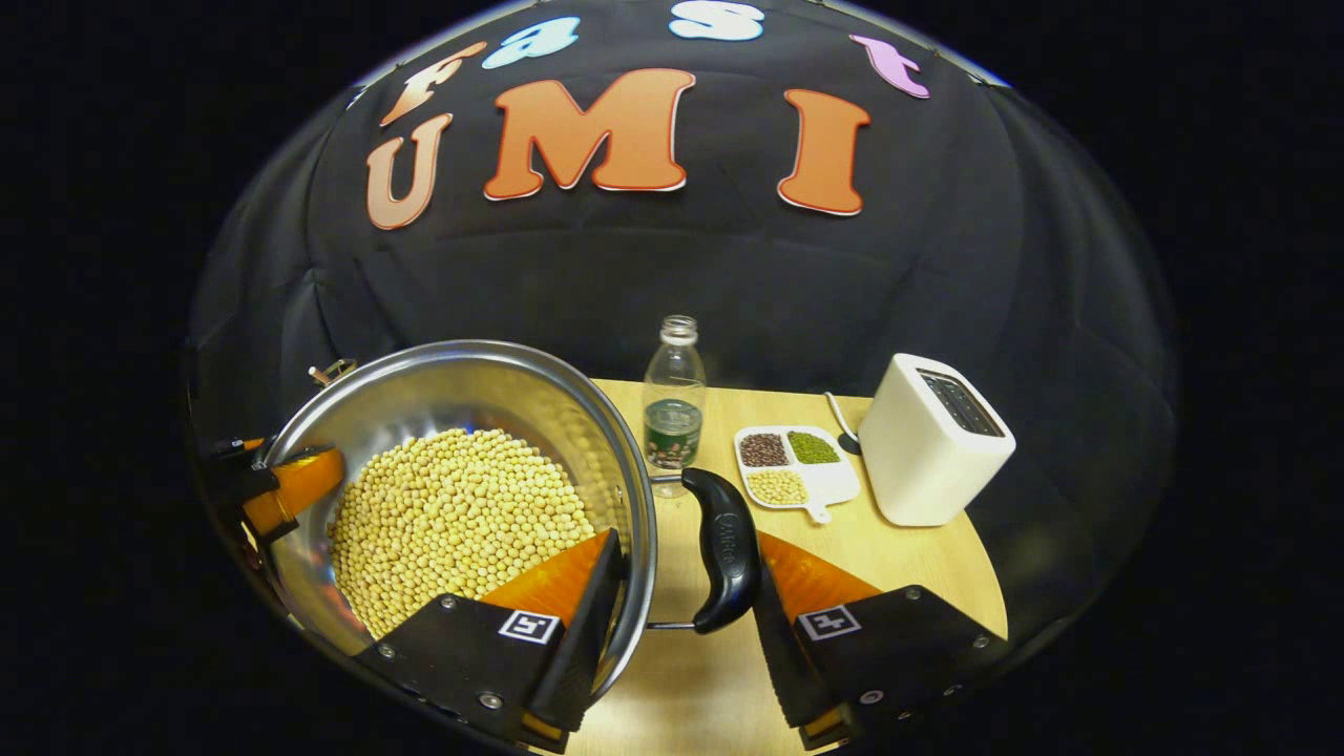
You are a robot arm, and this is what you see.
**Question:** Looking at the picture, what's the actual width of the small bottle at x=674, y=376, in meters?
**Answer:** roughly 0.055 m

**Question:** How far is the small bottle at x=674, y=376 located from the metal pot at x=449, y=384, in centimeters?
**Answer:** About 18.5 cm.

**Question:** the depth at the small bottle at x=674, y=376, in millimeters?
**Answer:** It's about 291 mm away.

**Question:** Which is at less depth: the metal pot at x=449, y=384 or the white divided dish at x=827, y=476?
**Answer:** The metal pot is in front.

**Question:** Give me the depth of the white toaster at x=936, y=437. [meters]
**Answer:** Somewhere near 0.261 m.

